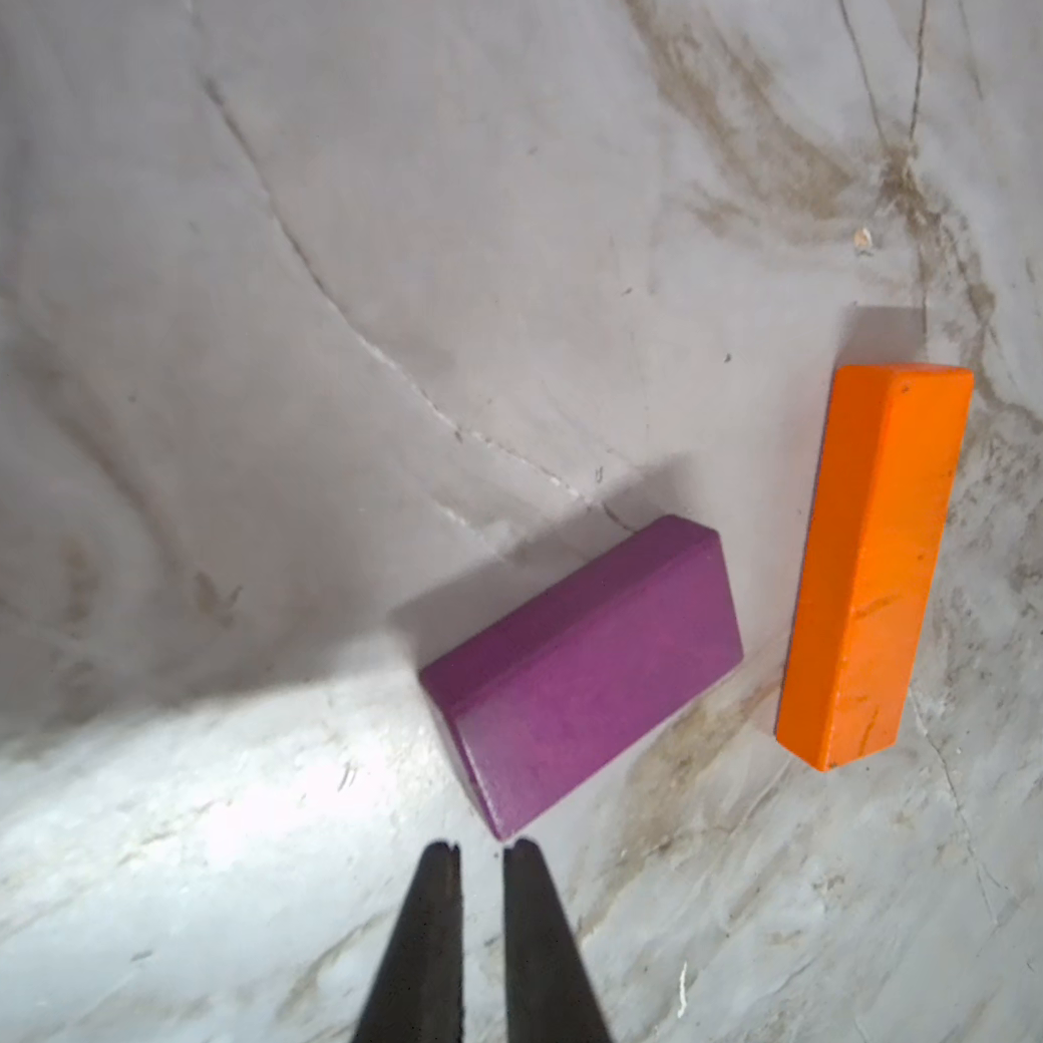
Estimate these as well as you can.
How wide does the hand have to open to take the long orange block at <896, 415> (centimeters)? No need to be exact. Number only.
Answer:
3
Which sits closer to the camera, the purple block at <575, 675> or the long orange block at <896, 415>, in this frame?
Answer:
purple block
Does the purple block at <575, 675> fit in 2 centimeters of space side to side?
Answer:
No.
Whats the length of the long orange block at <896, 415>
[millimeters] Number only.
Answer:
88
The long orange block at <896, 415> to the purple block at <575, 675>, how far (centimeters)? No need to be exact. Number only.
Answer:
8
